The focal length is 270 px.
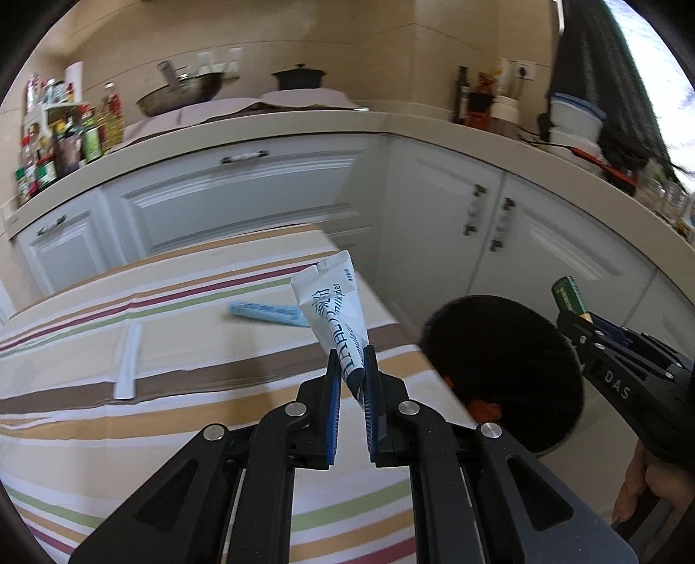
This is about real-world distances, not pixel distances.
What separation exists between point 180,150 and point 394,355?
61.4 centimetres

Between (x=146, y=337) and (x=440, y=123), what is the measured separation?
64.9cm

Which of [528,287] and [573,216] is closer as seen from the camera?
[573,216]

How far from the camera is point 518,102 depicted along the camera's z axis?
0.666m

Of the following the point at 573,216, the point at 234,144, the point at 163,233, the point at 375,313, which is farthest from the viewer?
the point at 163,233

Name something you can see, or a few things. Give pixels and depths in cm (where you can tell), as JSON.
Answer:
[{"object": "white milk-powder sachet", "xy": [332, 310], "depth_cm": 13.2}, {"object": "blue wrapper", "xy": [267, 313], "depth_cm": 24.3}, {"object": "bin", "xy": [513, 360], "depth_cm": 40.4}, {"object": "striped tablecloth", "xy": [130, 434]}, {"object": "white strip", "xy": [128, 362], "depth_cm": 18.3}]

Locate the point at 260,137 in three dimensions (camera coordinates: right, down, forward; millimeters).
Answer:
(-218, -370, 537)

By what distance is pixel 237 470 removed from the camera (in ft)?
0.197

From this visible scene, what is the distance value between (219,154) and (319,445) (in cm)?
65.7

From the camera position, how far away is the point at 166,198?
0.513 m

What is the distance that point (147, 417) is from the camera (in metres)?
0.152

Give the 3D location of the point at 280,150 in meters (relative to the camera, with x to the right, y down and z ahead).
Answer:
(-0.176, -0.353, 0.584)

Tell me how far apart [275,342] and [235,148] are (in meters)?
0.531

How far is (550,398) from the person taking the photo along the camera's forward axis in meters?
0.317

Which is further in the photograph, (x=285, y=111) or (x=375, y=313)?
(x=285, y=111)

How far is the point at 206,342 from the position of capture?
22.3 centimetres

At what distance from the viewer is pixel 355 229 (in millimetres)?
847

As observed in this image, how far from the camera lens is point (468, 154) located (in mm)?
460
